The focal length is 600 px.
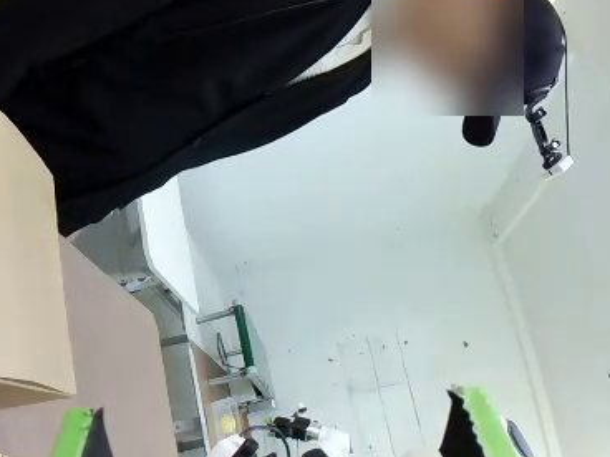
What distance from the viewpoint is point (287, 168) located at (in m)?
3.296

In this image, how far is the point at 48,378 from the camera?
0.463 m

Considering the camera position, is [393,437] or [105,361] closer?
[105,361]

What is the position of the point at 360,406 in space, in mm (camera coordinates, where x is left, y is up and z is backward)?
(-325, -1001, -3291)

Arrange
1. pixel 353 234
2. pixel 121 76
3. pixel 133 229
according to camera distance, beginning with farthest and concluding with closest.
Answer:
pixel 353 234 → pixel 133 229 → pixel 121 76

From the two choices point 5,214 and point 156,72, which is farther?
point 156,72

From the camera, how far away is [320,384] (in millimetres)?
3392

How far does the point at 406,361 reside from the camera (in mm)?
3399

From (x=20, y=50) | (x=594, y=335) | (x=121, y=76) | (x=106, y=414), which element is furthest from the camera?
(x=594, y=335)

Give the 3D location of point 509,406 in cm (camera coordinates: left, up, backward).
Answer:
(-118.5, -99.8, -320.6)

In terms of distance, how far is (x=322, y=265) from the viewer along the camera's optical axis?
12.373 ft

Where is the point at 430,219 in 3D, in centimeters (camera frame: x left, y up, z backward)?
(-80.1, 6.2, -379.3)

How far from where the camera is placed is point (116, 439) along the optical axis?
33.22 inches

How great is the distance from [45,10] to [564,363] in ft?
10.258

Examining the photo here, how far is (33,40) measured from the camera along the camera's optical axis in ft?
1.874

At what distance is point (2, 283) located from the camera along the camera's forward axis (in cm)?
42.7

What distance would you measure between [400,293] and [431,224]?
52.5 centimetres

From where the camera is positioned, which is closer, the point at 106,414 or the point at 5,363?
the point at 5,363

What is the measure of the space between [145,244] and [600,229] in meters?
2.074

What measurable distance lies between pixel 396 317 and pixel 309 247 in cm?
72.8

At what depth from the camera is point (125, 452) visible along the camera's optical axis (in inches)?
33.86

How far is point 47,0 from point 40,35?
3.8 cm

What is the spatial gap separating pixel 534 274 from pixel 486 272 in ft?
1.282
